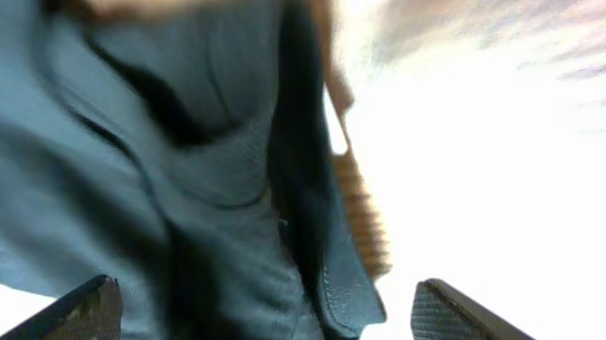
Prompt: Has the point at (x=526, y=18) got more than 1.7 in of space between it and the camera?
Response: Yep.

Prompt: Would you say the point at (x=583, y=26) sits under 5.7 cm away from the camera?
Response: Nope.

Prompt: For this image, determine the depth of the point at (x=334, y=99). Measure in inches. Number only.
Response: 5.0

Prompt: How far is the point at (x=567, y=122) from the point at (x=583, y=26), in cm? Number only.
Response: 2.7

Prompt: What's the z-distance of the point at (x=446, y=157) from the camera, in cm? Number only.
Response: 13.3

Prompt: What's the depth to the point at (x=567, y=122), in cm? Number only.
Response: 11.7

